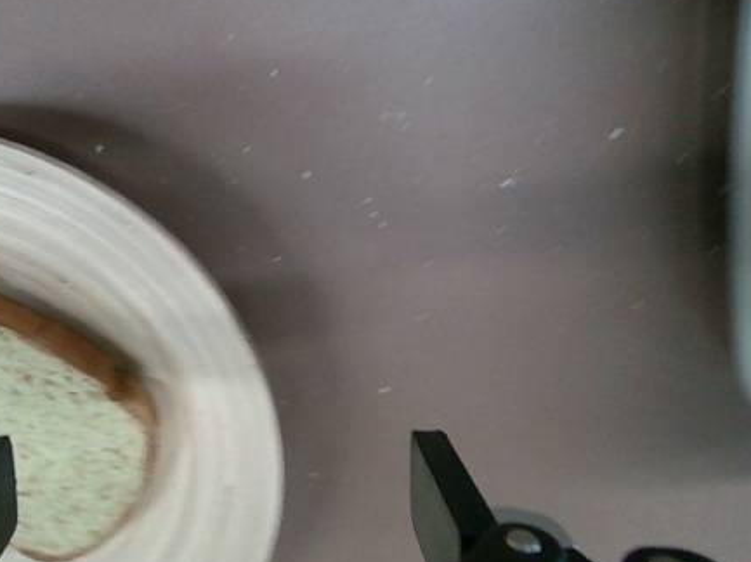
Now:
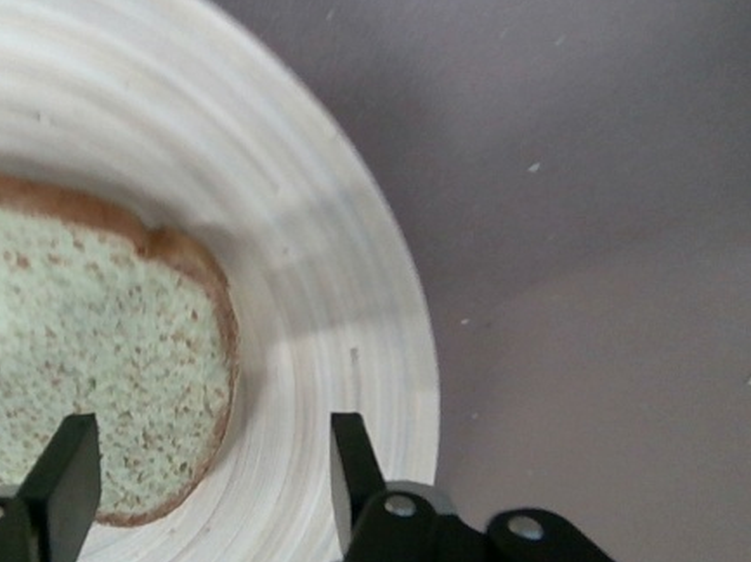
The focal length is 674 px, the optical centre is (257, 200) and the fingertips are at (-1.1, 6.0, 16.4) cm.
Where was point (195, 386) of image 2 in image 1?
[117, 484]
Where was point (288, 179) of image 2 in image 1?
[216, 374]
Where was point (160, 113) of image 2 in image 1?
[146, 309]
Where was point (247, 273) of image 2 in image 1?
[173, 416]
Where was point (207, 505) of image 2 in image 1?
[99, 559]
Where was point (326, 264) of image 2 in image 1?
[226, 430]
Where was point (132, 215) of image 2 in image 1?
[108, 360]
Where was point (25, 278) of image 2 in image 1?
[26, 388]
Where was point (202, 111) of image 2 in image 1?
[173, 318]
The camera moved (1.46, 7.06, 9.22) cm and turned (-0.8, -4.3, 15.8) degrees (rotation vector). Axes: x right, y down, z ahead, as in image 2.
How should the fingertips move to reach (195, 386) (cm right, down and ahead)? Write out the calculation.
In image 1: (117, 484)
Lens distortion: small
Corrected for the turn = (117, 484) rotated by (0.8, 4.3, -15.8) degrees = (249, 491)
Disparity in y = 491 - 386 = 105 px
Pixels from centre = 491 - 200 = 291 px
Depth = (focal length * move down - pixels from centre * move ahead) / disparity = (674 * 7.06 - 291 * 9.22) / 105 = (4758.44 - 2683.02) / 105 = 2075.42 / 105 = 19.8 cm
Right of the camera = (x - centre x) * depth / focal length = (195 - 257) * 19.8 / 674 = -1.8 cm
Down from the camera = (y - centre y) * depth / focal length = (386 - 200) * 19.8 / 674 = 5.5 cm
From the fingertips = (right, down, depth) - fingertips = (-1.8, 5.5, 19.8) - (-1.1, 6.0, 16.4) = (-0.7, -0.5, 3.4) cm
If I closed now, would that point be between the fingertips? no
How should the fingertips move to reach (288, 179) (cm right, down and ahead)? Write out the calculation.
In image 1: (216, 374)
Lens distortion: small
Corrected for the turn = (216, 374) rotated by (0.8, 4.3, -15.8) degrees = (314, 362)
Disparity in y = 362 - 179 = 183 px
Pixels from centre = 362 - 200 = 162 px
Depth = (focal length * move down - pixels from centre * move ahead) / disparity = (674 * 7.06 - 162 * 9.22) / 183 = (4758.44 - 1493.64) / 183 = 3264.8 / 183 = 17.8 cm
Right of the camera = (x - centre x) * depth / focal length = (288 - 257) * 17.8 / 674 = 0.8 cm
Down from the camera = (y - centre y) * depth / focal length = (179 - 200) * 17.8 / 674 = -0.6 cm
From the fingertips = (right, down, depth) - fingertips = (0.8, -0.6, 17.8) - (-1.1, 6.0, 16.4) = (1.9, -6.6, 1.4) cm
If I closed now, would that point be between the fingertips? no
